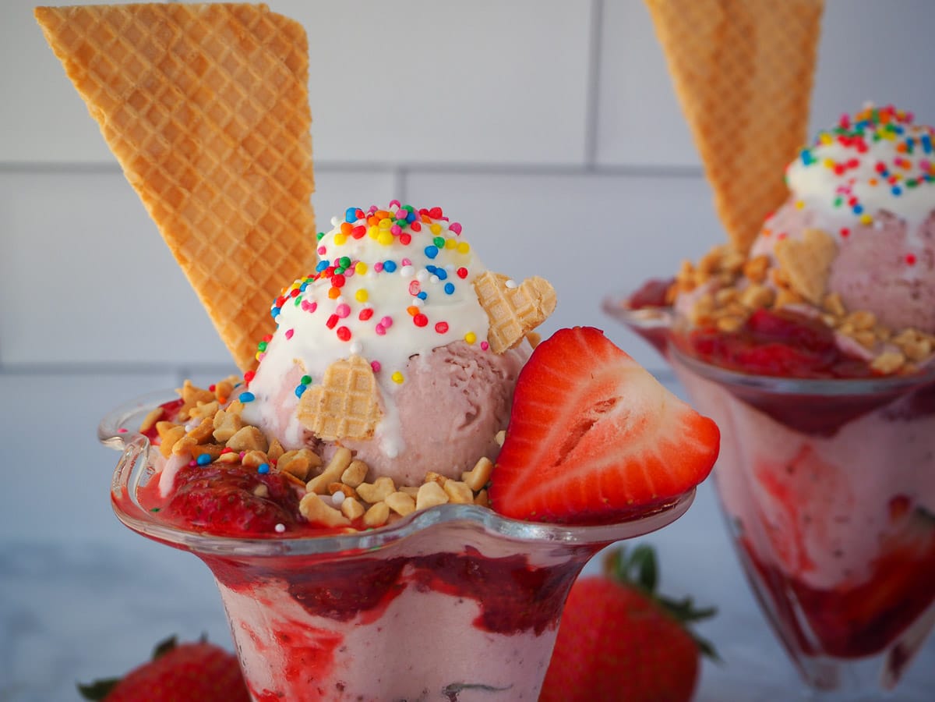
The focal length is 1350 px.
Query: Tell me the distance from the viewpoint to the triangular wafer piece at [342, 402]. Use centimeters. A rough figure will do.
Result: 24 cm
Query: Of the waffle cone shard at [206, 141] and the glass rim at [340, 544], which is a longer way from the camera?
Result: The waffle cone shard
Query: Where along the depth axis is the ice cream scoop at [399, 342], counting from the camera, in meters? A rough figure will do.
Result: 0.25 m
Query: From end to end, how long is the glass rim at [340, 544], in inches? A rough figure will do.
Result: 4 in
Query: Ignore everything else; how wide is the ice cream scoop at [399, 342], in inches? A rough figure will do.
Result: 2 in
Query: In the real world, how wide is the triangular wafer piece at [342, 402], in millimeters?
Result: 16 mm
